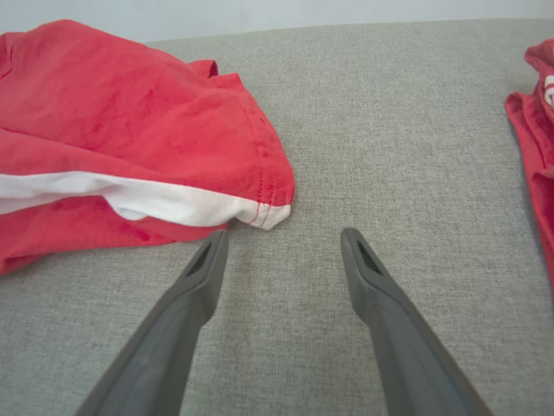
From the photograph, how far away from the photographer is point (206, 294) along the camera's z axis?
0.085 meters

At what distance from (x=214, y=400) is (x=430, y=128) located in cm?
17.7

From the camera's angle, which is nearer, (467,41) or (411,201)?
(411,201)

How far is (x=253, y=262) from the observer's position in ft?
0.437

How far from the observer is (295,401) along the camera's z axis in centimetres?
10.4

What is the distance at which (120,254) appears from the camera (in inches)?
5.71

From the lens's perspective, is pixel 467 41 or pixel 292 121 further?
pixel 467 41

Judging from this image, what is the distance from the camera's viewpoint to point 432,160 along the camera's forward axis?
151mm

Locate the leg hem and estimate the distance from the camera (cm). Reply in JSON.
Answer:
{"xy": [265, 211], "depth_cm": 12.6}

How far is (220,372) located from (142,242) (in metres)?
0.070

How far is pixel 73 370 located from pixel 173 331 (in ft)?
0.290

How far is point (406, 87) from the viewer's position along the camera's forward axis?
192 mm

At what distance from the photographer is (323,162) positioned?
0.527ft

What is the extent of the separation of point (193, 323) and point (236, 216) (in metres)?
0.054

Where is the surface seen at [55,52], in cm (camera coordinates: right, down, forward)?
(-12.9, -9.0, 16.6)

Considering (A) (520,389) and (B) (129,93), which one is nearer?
(A) (520,389)

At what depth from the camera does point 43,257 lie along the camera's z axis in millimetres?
151

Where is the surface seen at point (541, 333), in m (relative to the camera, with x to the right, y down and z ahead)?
(0.102, 0.048, 0.101)
